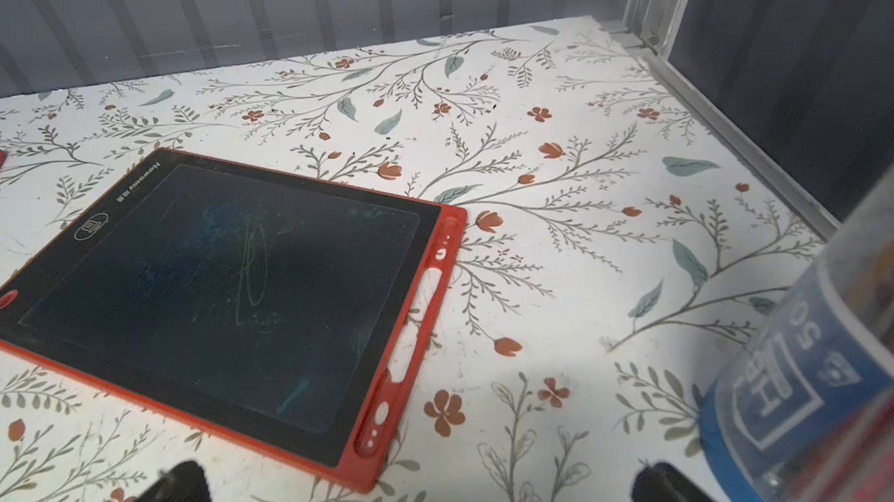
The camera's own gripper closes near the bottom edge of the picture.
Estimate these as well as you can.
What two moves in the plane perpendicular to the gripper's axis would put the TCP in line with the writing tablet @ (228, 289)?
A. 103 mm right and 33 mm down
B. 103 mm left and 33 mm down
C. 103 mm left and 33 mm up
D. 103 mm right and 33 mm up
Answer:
B. 103 mm left and 33 mm down
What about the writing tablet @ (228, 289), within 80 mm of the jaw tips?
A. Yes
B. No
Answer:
B. No
